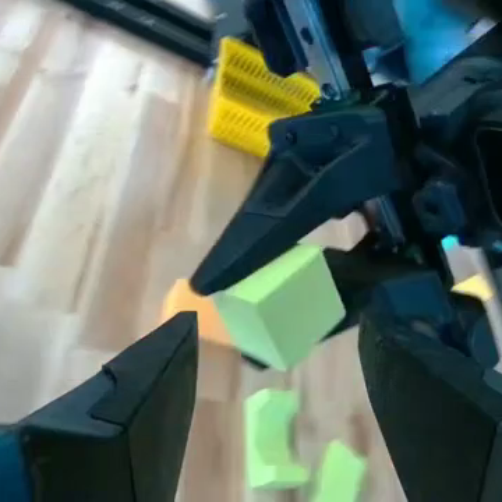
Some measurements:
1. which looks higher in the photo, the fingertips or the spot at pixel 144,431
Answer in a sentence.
The fingertips are higher in the photo.
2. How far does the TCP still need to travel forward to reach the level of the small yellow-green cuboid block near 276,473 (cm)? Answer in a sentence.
Depth-wise, along the approach, the small yellow-green cuboid block near 276,473 lies in front of the fingers by 12.9 centimeters.
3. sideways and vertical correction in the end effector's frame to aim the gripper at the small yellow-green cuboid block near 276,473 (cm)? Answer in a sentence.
To line the gripper up with the small yellow-green cuboid block near 276,473 in its own frame, it should move 1.0 centimeters right and 17.6 centimeters down.
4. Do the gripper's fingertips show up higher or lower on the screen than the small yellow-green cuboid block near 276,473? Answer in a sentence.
The gripper's fingertips are higher in the picture.
